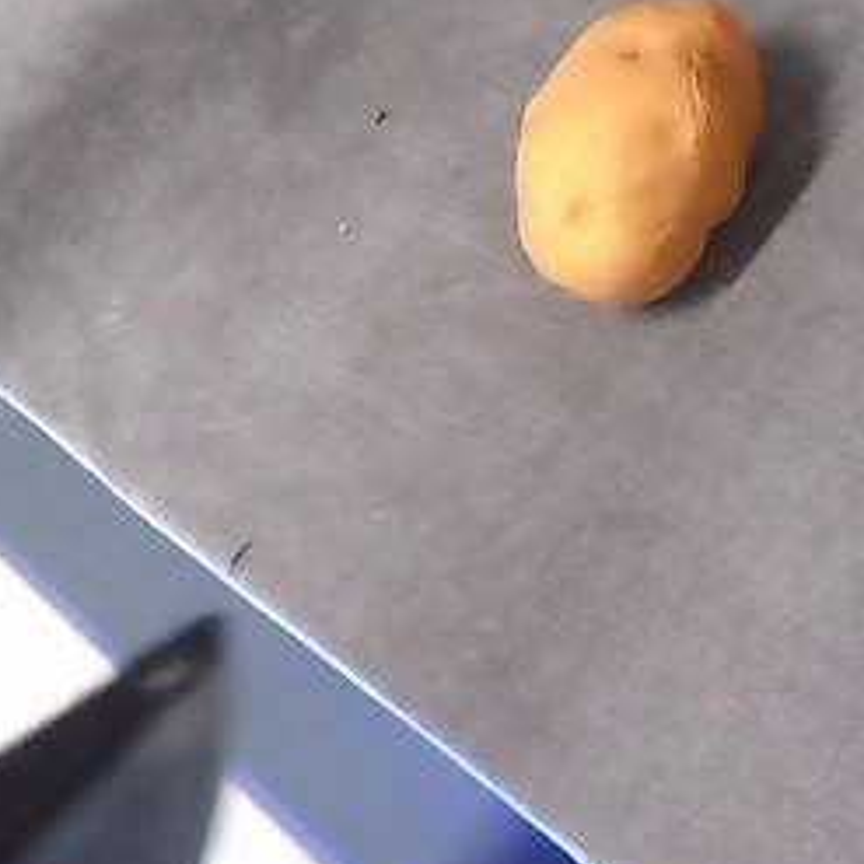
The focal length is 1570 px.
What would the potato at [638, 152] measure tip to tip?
0.094 meters

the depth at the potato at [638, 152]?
0.429 meters

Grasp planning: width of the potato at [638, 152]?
0.065 meters

